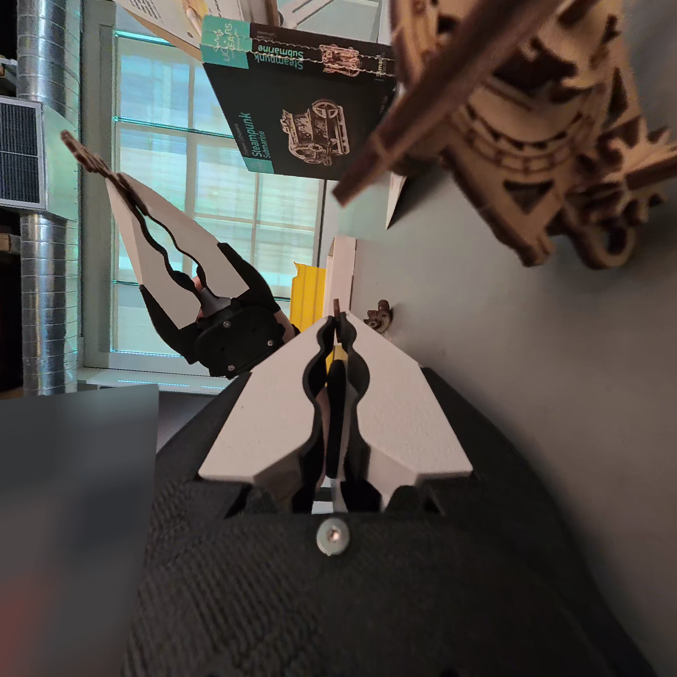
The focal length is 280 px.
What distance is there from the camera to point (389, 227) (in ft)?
0.796

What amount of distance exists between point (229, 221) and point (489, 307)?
3.289m

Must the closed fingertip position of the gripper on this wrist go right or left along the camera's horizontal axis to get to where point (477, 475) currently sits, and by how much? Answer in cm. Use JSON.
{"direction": "right", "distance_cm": 3.3}

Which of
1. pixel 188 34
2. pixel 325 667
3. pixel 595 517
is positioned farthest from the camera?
pixel 188 34

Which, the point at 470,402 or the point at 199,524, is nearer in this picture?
the point at 199,524

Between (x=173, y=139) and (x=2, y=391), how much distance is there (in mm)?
2731

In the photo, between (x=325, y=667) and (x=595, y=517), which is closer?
(x=325, y=667)

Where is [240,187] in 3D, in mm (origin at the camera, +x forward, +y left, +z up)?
(2900, 1003, 1546)

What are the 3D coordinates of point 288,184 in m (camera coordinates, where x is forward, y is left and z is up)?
(2.934, 0.512, 1.594)

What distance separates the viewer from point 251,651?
39 millimetres

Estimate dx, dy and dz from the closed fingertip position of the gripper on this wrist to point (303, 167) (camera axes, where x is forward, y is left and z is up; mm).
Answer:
(251, 48, 230)

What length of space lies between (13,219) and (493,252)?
12.294 feet

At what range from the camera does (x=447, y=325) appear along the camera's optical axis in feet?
0.416

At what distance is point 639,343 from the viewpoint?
0.053 meters

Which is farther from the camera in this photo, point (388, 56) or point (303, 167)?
point (303, 167)

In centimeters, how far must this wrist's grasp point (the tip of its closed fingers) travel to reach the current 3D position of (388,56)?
26.1

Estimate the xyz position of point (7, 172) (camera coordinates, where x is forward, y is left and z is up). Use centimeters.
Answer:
(188.9, 220.3, 110.1)

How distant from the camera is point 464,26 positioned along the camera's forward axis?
24 mm

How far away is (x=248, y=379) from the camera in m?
0.092

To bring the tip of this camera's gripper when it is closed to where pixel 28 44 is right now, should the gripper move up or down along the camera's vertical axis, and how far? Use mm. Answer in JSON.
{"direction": "up", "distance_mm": 1964}

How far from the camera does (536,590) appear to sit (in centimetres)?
4.4

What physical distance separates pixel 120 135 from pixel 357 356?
153.99 inches

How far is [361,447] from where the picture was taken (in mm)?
71

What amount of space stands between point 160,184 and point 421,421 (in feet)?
11.930

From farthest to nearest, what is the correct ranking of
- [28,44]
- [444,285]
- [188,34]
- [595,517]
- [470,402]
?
1. [28,44]
2. [188,34]
3. [444,285]
4. [470,402]
5. [595,517]

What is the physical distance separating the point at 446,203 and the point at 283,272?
119.52 inches

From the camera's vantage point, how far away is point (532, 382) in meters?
0.077
